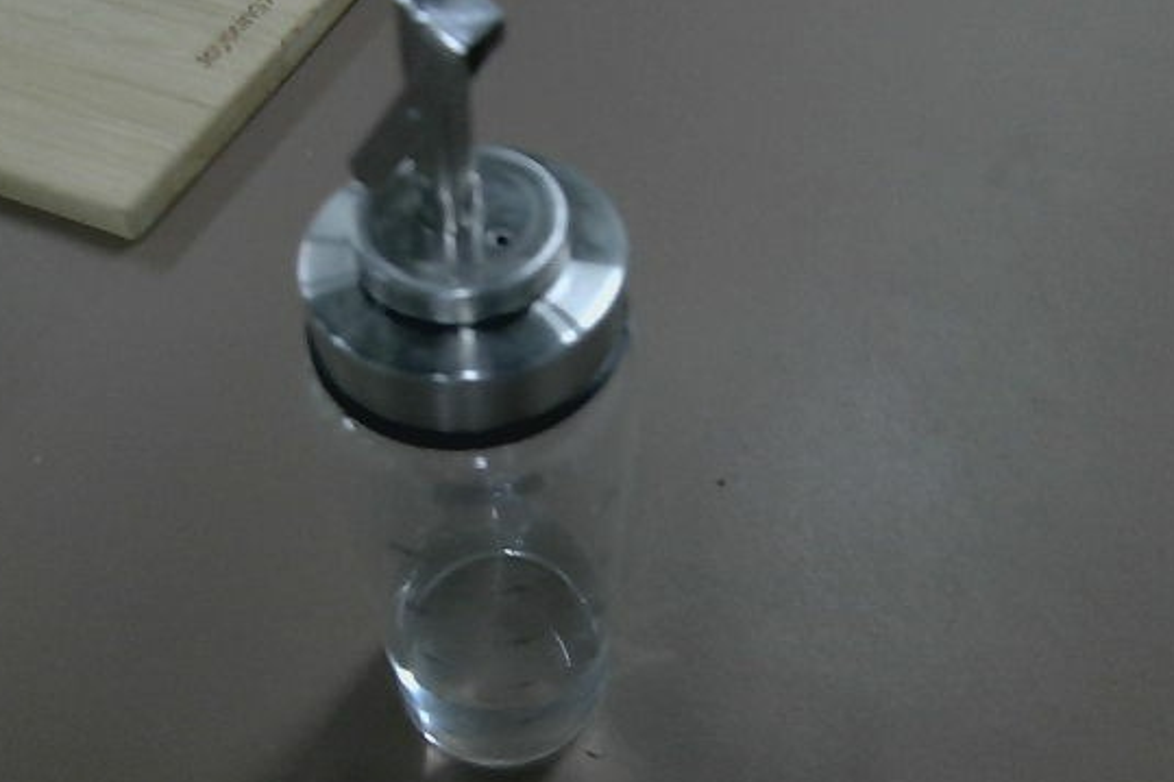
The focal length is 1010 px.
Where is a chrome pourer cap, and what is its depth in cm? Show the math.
Pixel: (462, 269)
Endpoints: (354, 172), (623, 236)
Size in the image = √((623 - 354)² + (236 - 172)²) = 277 px
Physical size ≈ 4.4 cm
Depth = focal length × physical size / size in the image = 1010 × 4.4 / 277 = 16.0 cm
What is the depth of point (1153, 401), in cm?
33.0
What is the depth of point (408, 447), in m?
0.165
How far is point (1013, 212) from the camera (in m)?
0.379
